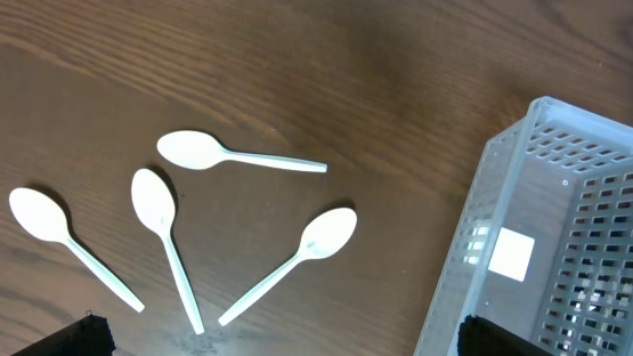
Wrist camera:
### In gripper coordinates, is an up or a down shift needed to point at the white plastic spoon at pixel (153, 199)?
Down.

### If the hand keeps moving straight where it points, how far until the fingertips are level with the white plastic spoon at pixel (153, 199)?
25.8 cm.

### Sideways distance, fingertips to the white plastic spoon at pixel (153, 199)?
Left: 12.5 cm.

